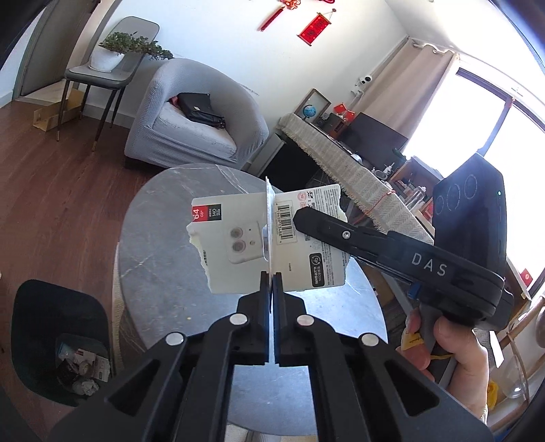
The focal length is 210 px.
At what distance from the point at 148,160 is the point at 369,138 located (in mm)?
1588

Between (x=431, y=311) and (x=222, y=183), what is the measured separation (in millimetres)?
350

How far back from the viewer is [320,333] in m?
0.07

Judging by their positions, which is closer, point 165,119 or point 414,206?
point 165,119

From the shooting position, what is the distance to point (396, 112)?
1321 millimetres

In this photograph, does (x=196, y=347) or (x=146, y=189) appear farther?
(x=146, y=189)

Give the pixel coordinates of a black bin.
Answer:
(41, 313)

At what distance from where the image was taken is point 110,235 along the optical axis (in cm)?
64.4

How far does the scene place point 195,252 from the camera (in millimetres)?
215

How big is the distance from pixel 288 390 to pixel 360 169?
3.654 ft

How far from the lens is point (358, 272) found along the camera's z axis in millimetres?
453

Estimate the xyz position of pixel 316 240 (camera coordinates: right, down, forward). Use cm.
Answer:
(3.1, 1.0, 14.1)

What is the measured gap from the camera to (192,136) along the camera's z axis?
36.27 inches

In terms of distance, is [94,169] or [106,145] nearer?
[94,169]

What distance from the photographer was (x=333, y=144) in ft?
4.01

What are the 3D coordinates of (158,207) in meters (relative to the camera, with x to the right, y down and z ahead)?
(-0.133, -0.021, 0.224)

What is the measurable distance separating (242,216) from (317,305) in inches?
7.86

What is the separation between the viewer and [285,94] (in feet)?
4.89
